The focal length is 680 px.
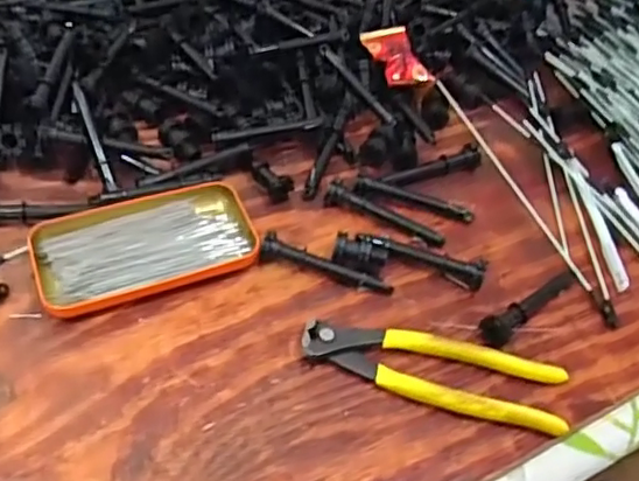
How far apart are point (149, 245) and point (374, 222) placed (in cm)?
16.9

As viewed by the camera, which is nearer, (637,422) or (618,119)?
(637,422)

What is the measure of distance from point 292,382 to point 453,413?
3.99 inches

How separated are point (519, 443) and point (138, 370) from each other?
23.7 centimetres

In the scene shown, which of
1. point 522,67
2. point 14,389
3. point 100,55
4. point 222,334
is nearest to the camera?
point 14,389

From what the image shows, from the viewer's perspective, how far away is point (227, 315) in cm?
45.3

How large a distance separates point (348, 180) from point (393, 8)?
0.762ft

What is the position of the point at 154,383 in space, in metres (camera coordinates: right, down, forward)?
(-0.100, 0.087, 0.412)

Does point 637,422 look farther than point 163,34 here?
No

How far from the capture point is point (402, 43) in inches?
24.73

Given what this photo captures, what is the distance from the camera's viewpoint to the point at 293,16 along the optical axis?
643 millimetres

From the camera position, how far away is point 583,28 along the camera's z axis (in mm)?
694

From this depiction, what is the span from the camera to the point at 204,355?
0.430 m

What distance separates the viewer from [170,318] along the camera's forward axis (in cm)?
44.7

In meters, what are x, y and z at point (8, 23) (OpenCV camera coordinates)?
(-0.290, -0.202, 0.633)

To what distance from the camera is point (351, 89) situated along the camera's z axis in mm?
598

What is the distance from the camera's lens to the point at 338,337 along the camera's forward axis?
433mm

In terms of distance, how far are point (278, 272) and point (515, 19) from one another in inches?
16.58

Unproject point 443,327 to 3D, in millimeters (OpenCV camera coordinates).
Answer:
(84, 59, 458)

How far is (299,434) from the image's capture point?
1.307ft

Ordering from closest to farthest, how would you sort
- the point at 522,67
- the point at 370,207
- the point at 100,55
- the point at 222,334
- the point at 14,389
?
the point at 14,389 < the point at 222,334 < the point at 370,207 < the point at 100,55 < the point at 522,67

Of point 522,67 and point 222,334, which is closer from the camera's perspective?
point 222,334

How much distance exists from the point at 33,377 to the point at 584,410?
344 millimetres
